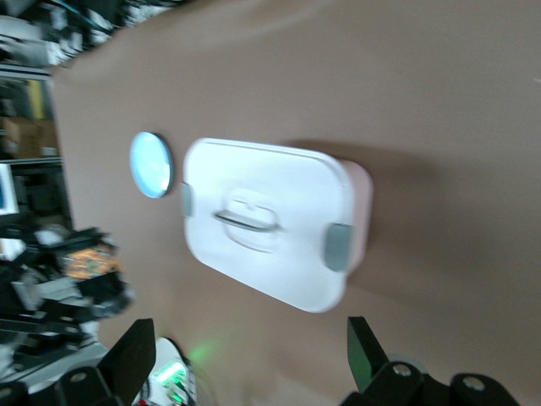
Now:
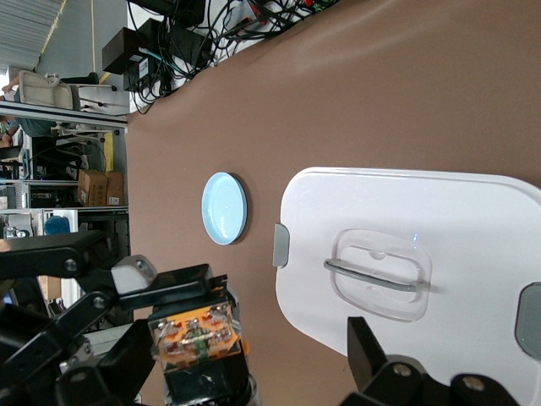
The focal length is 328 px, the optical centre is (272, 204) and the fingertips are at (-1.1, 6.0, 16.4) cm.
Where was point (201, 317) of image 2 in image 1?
[92, 254]
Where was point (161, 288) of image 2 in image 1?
[68, 241]
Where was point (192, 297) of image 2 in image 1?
[86, 244]
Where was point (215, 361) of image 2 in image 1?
[101, 276]
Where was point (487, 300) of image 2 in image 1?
[310, 236]
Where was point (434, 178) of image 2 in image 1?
[280, 152]
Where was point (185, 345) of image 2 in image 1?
[85, 268]
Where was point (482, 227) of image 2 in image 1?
[306, 188]
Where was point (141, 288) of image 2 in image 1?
[59, 242]
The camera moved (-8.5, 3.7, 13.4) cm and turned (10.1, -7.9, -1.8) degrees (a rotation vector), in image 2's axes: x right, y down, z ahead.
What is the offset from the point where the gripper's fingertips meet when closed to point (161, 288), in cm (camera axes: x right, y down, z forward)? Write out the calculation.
Match in image 1: (68, 241)
Lens distortion: too large to triangulate
Estimated depth ≈ 15.2 cm
Right of the camera = (x - centre x) * depth / focal length = (161 - 272) * 15.2 / 328 = -5.1 cm
Down from the camera = (y - centre y) * depth / focal length = (288 - 204) * 15.2 / 328 = 3.9 cm
Offset = (right, down, depth) - fingertips = (-5.1, 3.9, 15.2) - (-1.1, 6.0, 16.4) = (-4.0, -2.1, -1.2) cm
Would the fingertips close on that exact spot? no
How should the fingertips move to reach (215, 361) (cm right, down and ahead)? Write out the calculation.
Match in image 1: (101, 276)
Lens distortion: small
Corrected for the turn = (101, 276) rotated by (-10.1, 7.9, 1.8) degrees = (145, 328)
Parallax in x = 145 - 215 = -70 px
Pixels from centre = 145 - 272 = -127 px
Depth = (focal length * move right - pixels from centre * move ahead) / parallax = (328 * (-8.5) - (-127) * 13.4) / (-70) = (-2788 - (-1701.8)) / (-70) = -1086.2 / (-70) = 15.5 cm
Right of the camera = (x - centre x) * depth / focal length = (215 - 272) * 15.5 / 328 = -2.7 cm
Down from the camera = (y - centre y) * depth / focal length = (361 - 204) * 15.5 / 328 = 7.4 cm
Offset = (right, down, depth) - fingertips = (-2.7, 7.4, 15.5) - (-1.1, 6.0, 16.4) = (-1.6, 1.4, -0.9) cm
Would the fingertips close on that exact spot? maybe
